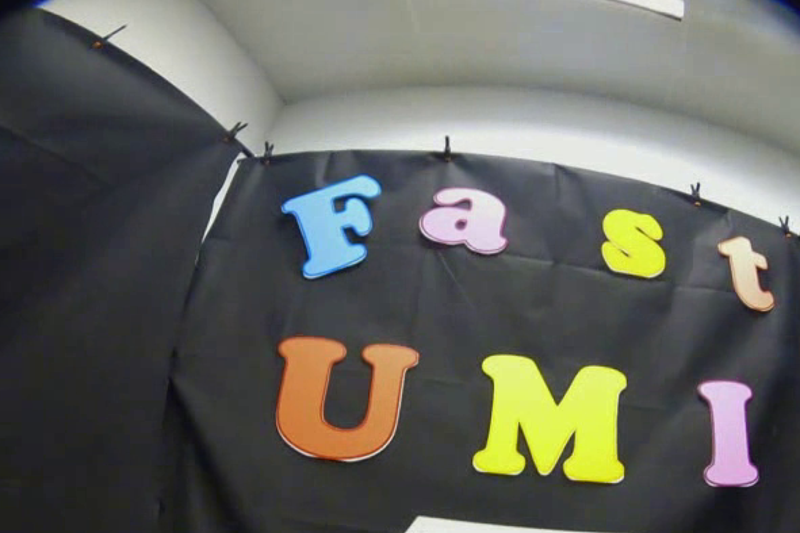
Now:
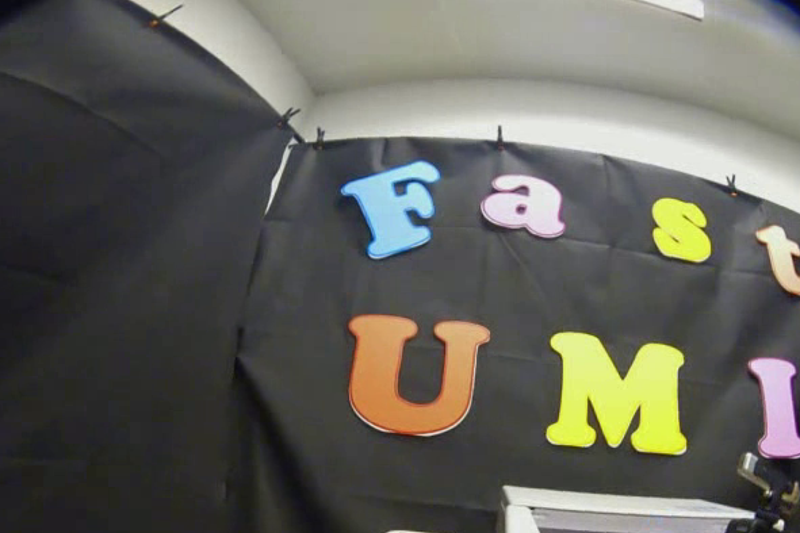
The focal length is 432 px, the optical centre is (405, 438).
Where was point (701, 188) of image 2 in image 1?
[661, 198]
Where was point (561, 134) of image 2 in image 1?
[513, 143]
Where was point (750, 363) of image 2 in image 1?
[701, 386]
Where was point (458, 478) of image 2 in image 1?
[380, 504]
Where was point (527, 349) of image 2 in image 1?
[457, 373]
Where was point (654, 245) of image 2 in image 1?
[602, 260]
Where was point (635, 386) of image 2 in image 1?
[570, 411]
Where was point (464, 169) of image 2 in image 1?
[407, 183]
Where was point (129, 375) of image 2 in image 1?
[64, 400]
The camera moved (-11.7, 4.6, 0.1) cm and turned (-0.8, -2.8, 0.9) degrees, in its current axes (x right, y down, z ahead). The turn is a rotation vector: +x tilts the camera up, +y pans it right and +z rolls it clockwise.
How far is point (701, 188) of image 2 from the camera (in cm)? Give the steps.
Same point in image 1: (661, 198)
Lens distortion: too large to triangulate
Depth by eye ~ 89.0 cm
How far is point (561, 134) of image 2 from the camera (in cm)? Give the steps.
Same point in image 1: (513, 143)
Lens distortion: too large to triangulate
Depth by eye ~ 97.5 cm
